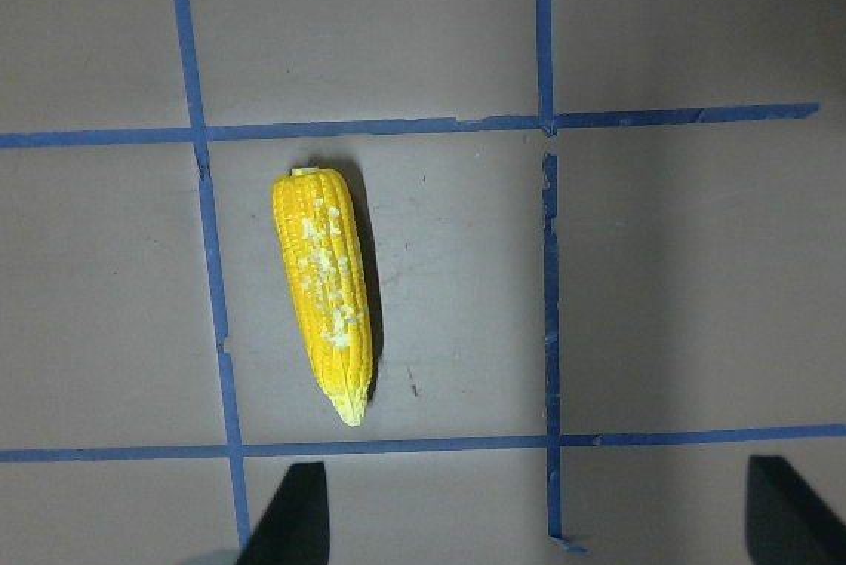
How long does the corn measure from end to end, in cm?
Best guess, 18.5 centimetres.
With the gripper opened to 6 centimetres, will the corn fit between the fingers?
yes
